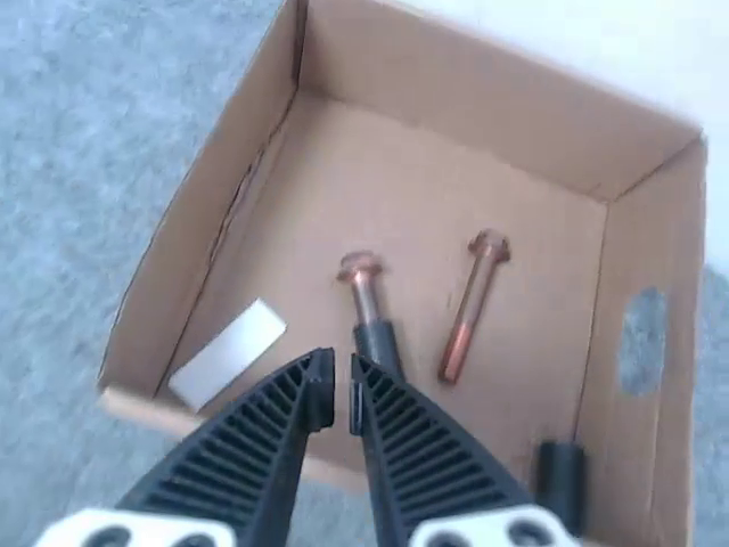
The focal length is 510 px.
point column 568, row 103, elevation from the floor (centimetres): 5
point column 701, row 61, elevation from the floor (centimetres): 8
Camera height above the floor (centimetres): 23
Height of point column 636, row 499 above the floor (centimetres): 4
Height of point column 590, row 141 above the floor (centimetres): 3
